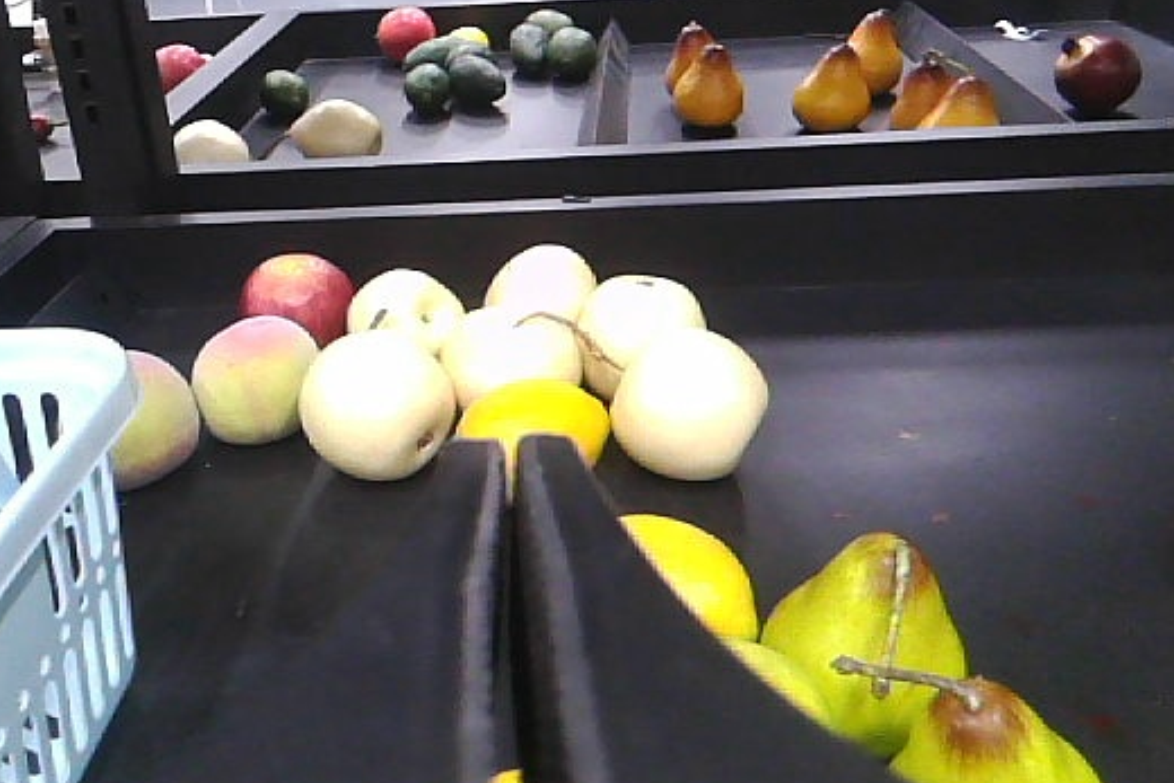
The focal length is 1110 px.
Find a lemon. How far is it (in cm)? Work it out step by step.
Position in the image: (698, 567)
Opposite edges: (656, 515), (756, 635)
Apparent size = √((756 − 656)² + (635 − 515)²) = 156 px
True size ≈ 6.2 cm
Distance from the camera = focal length × true size ÷ apparent size = 1110 × 6.2 ÷ 156 = 44.1 cm
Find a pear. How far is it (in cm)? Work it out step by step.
Position in the image: (829, 100)
Opposite edges: (810, 69), (861, 121)
Apparent size = √((861 − 810)² + (121 − 69)²) = 73 px
True size ≈ 7.3 cm
Distance from the camera = focal length × true size ÷ apparent size = 1110 × 7.3 ÷ 73 = 111.0 cm
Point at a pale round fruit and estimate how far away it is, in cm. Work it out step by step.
Position in the image: (689, 405)
Opposite edges: (655, 470), (722, 337)
Apparent size = √((722 − 655)² + (470 − 337)²) = 149 px
True size ≈ 7.9 cm
Distance from the camera = focal length × true size ÷ apparent size = 1110 × 7.9 ÷ 149 = 58.9 cm
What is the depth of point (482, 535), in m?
0.093
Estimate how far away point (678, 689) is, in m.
0.072
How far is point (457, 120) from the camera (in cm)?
128.2
